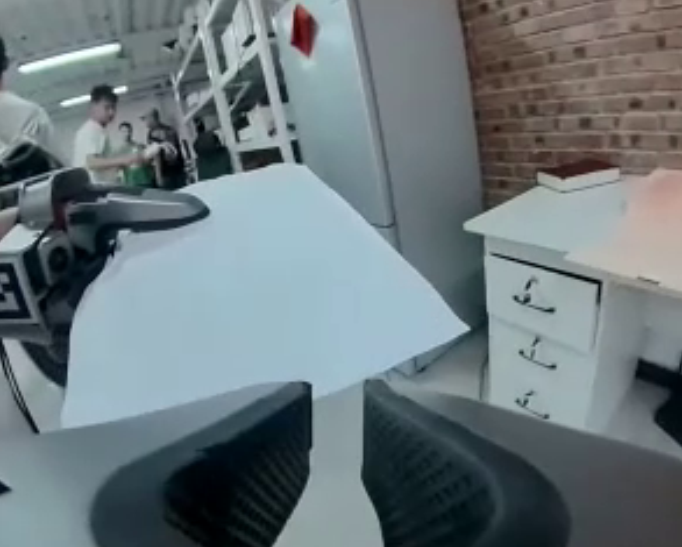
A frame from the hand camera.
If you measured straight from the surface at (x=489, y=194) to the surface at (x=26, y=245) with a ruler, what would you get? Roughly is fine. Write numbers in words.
one hundred sixty-nine centimetres

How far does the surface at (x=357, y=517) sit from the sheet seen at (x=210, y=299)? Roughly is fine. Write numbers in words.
one hundred eighteen centimetres

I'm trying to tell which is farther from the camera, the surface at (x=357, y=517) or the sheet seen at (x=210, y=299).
the surface at (x=357, y=517)

